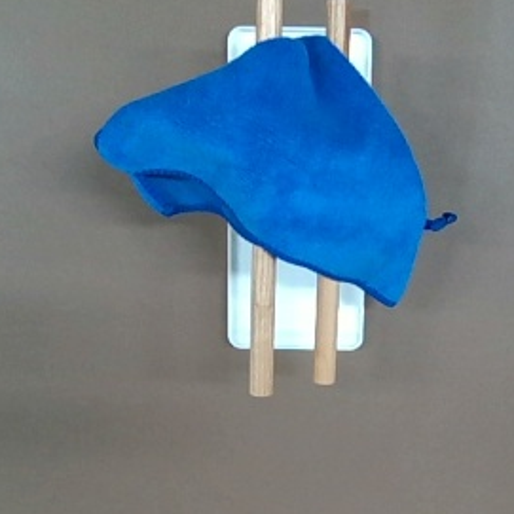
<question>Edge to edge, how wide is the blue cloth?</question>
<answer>17.3 centimetres.</answer>
